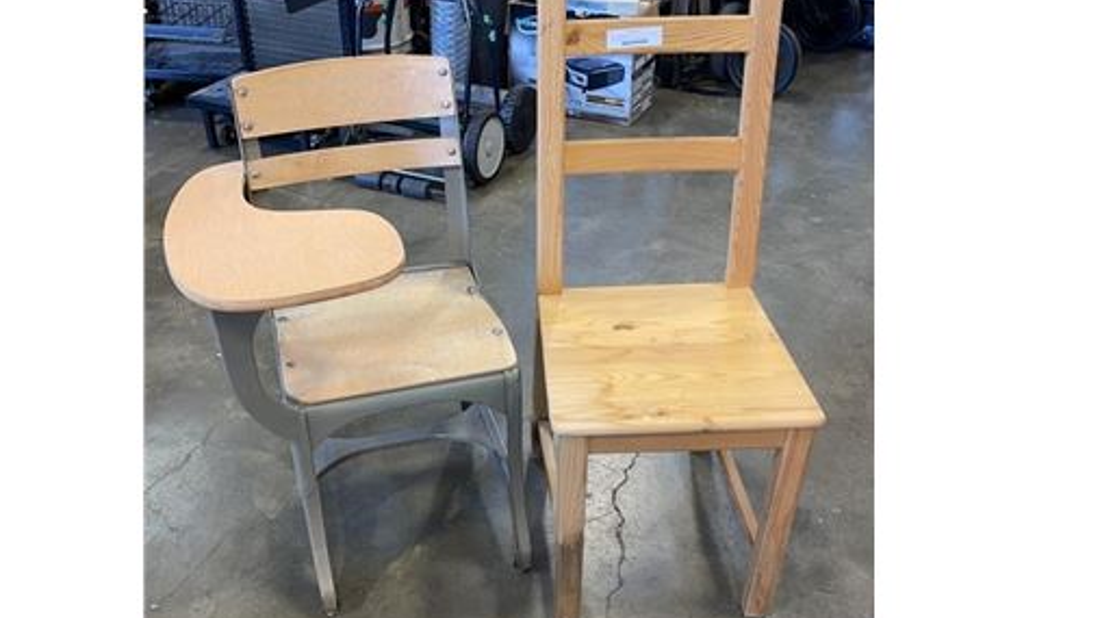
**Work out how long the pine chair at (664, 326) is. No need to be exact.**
0.9 meters

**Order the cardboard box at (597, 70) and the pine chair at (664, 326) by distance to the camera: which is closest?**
the pine chair

